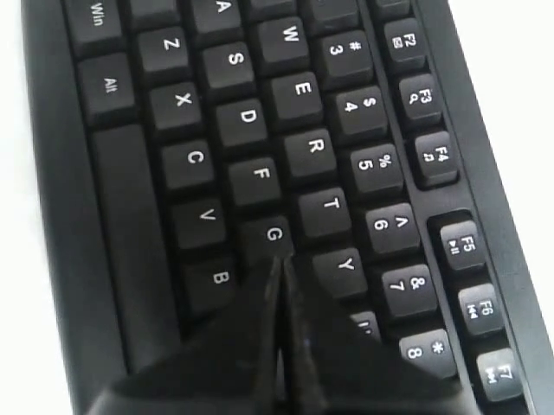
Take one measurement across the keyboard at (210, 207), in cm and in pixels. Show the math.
Real size ≈ 14.5 cm
Endpoints: (42, 207), (508, 207)
Apparent size = 508 - 42 = 466 px
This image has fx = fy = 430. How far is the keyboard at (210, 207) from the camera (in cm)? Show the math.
Distance = focal length · real size / apparent size = 430 · 14.5 / 466 = 13.4 cm
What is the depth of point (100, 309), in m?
0.129
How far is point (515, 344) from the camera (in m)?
0.128
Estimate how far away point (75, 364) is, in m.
0.128
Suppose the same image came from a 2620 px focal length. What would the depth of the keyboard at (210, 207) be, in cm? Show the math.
Distance = focal length · real size / apparent size = 2620 · 14.5 / 466 = 81.5 cm
